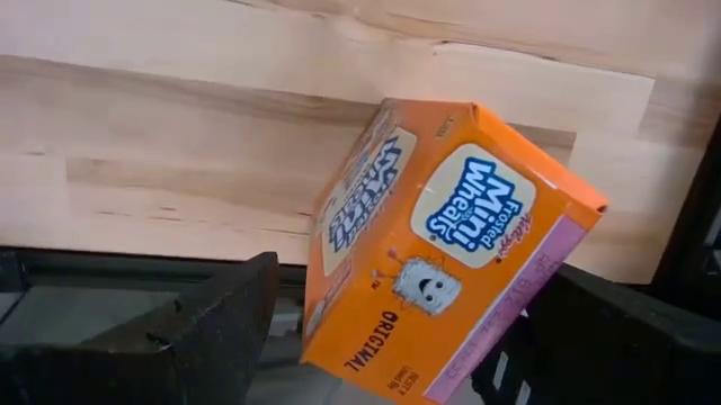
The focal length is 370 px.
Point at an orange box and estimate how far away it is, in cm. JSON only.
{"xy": [454, 215], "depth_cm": 7.9}
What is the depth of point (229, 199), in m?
0.197
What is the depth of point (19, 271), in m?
0.193
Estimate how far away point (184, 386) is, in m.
0.061
